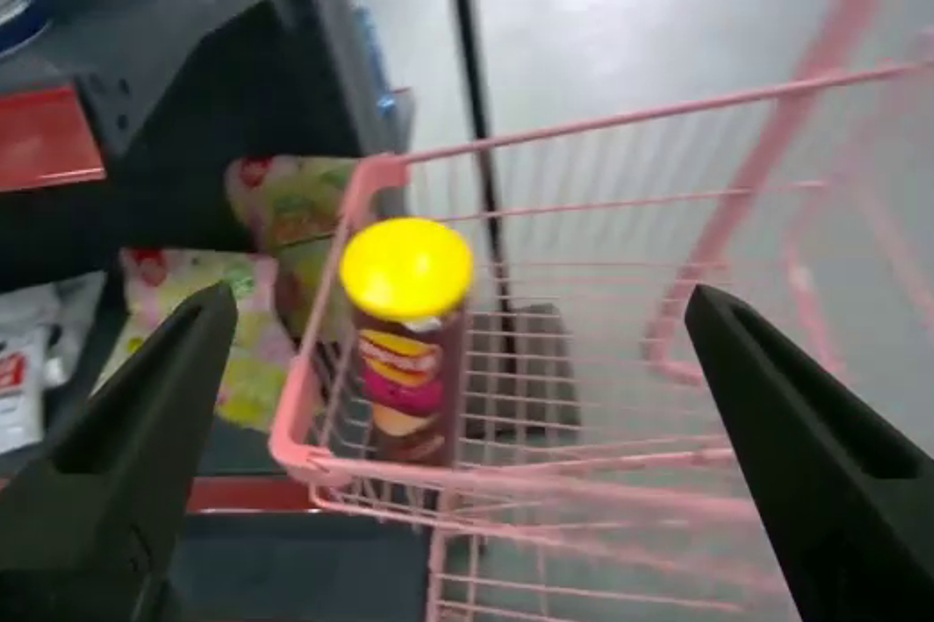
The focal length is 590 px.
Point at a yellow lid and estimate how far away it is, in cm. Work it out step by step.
Location: (406, 262)
Opposite edges: (341, 269), (472, 269)
Span in pixels = 472 - 341 = 131 px
Real span: about 6.6 cm
Depth = focal length * real span / span in pixels = 590 * 6.6 / 131 = 29.7 cm
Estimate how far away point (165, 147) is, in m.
0.635
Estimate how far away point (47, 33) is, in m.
0.287
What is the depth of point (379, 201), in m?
0.551
